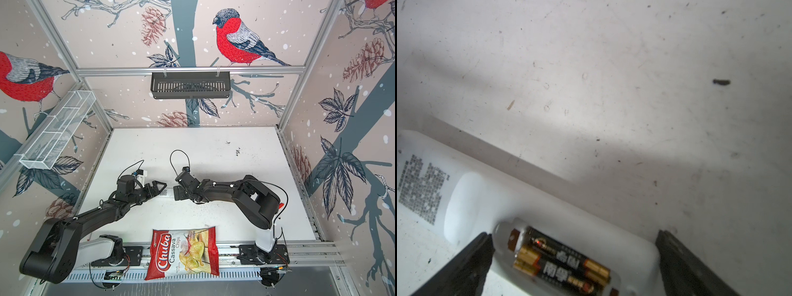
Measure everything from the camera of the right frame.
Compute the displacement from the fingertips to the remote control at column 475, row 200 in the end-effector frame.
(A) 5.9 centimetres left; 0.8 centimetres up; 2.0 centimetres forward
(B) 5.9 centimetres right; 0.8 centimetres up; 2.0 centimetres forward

(A)

